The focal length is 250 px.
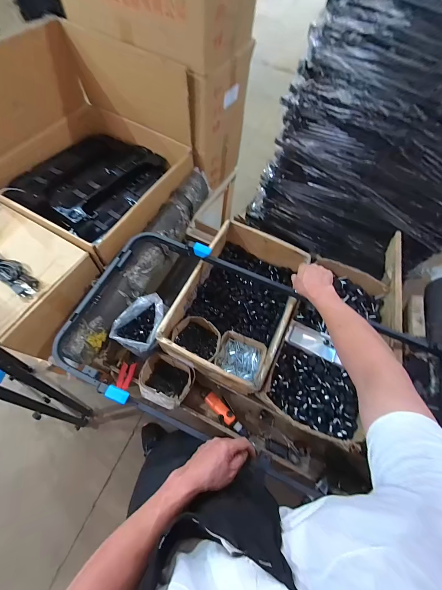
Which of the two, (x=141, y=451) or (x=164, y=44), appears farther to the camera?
(x=141, y=451)

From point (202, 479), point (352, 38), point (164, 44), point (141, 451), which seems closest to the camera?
point (202, 479)

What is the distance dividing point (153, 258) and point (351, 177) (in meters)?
1.14

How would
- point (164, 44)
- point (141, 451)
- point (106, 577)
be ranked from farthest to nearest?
point (141, 451) > point (164, 44) > point (106, 577)

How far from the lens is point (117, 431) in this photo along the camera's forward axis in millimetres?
1375

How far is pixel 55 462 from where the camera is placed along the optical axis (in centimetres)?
138.6

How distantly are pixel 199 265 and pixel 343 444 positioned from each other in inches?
26.24

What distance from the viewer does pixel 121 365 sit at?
88.8 cm

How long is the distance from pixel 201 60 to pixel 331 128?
0.75 metres

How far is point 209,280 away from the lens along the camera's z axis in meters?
0.99

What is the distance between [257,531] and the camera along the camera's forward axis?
0.32 metres

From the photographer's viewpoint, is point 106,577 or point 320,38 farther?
point 320,38

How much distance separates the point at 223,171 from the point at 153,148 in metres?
0.34

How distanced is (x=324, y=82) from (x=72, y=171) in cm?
112.5

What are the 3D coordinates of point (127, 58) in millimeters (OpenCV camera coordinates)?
(-329, -831, 882)

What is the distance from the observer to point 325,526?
26.2 cm

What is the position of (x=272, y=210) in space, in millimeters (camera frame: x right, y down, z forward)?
(370, -610, 1820)

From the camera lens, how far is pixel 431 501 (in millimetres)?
230

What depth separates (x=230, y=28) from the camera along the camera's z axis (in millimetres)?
776

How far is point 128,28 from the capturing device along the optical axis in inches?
31.10

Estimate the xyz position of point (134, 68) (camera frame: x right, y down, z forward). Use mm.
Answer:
(-313, -817, 905)

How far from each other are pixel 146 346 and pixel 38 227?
1.731 ft

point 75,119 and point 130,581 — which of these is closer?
point 130,581
